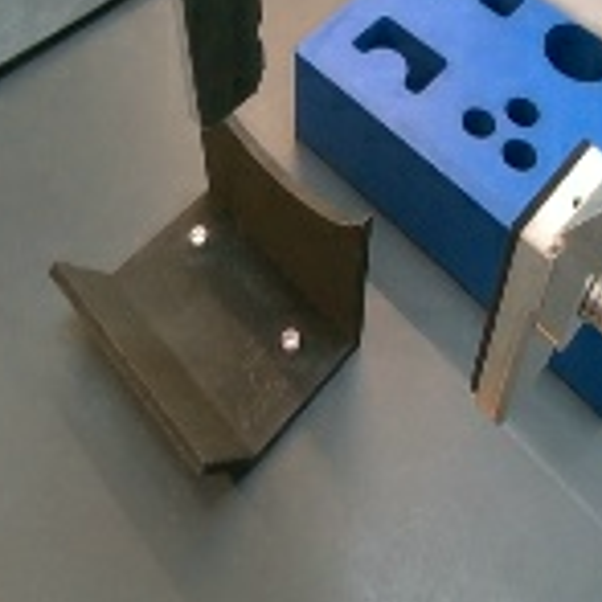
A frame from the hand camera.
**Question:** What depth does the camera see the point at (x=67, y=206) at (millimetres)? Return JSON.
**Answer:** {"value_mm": 391}

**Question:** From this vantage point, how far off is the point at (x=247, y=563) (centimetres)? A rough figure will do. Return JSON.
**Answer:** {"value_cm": 29}

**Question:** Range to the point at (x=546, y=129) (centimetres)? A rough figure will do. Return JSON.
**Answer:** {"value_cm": 34}

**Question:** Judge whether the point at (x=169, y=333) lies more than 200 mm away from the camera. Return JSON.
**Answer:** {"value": true}

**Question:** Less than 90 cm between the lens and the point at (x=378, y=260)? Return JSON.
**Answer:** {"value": true}

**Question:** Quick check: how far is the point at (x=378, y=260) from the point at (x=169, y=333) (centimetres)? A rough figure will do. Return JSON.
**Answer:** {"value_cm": 12}

